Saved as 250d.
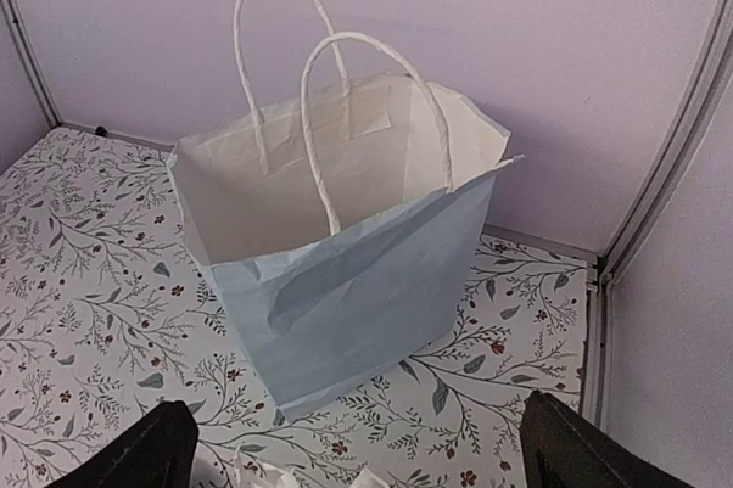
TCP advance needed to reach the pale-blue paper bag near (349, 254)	0.128 m.
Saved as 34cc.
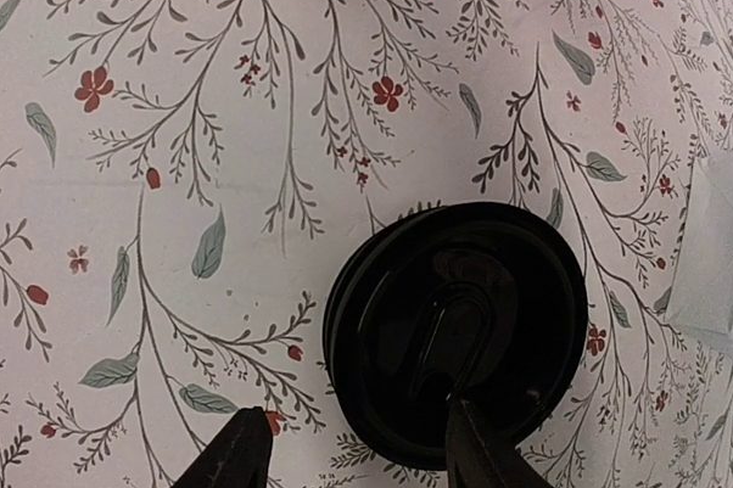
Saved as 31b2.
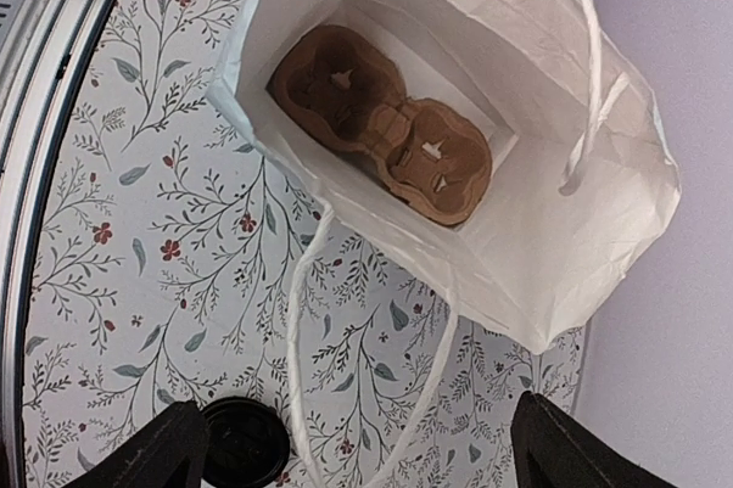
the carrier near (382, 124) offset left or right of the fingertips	Right 0.019 m.
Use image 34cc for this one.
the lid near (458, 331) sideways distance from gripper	Right 0.037 m.
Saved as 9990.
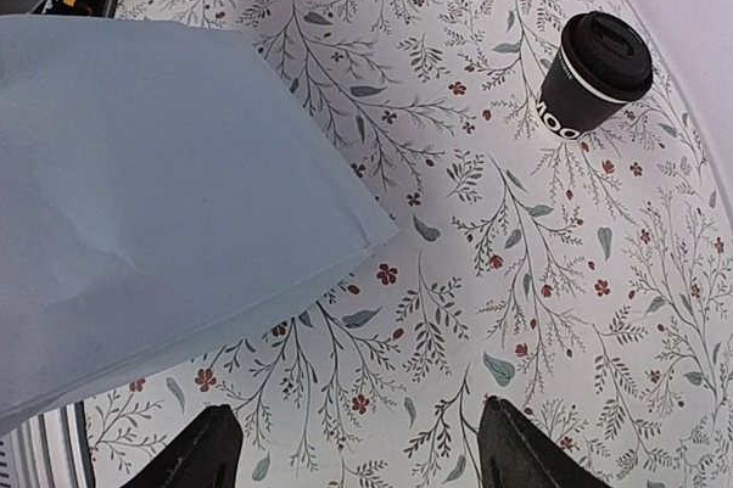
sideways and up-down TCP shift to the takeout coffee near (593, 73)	Right 0.186 m, up 0.070 m.
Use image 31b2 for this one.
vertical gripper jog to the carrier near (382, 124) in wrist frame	Up 0.025 m.
